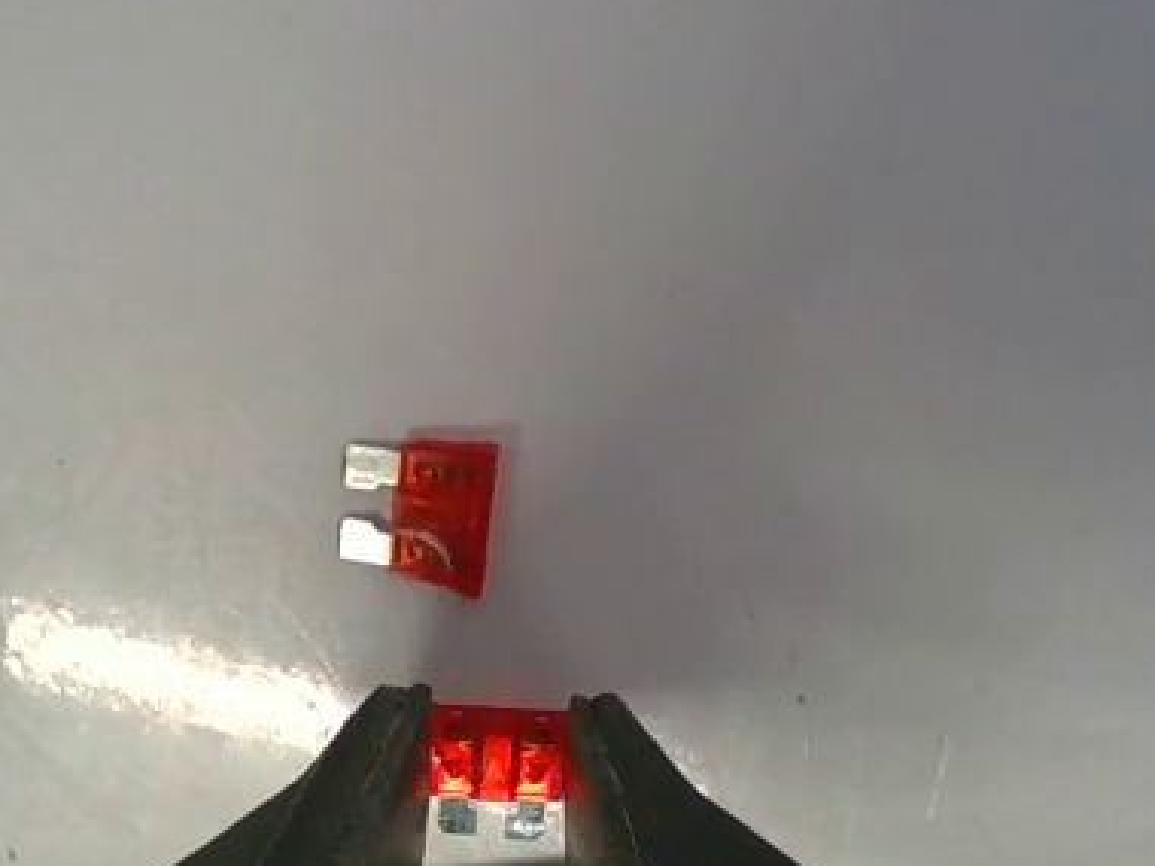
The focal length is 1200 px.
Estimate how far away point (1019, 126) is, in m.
0.13
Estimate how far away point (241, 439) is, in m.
0.14
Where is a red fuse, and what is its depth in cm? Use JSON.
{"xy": [433, 536], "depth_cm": 14.5}
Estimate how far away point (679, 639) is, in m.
0.15
